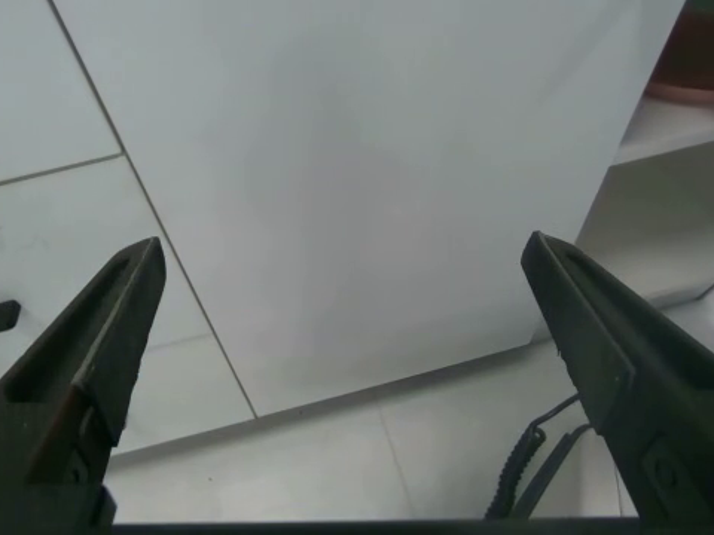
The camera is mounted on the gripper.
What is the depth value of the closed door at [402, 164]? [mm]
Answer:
373 millimetres
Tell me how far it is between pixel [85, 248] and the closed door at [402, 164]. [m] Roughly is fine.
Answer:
0.24 metres
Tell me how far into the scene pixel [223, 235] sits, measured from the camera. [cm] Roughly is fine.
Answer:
37 centimetres
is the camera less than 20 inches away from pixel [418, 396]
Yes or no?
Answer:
no
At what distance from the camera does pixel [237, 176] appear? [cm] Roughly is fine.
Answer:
33 centimetres
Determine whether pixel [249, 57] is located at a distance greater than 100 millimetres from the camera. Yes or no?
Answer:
yes
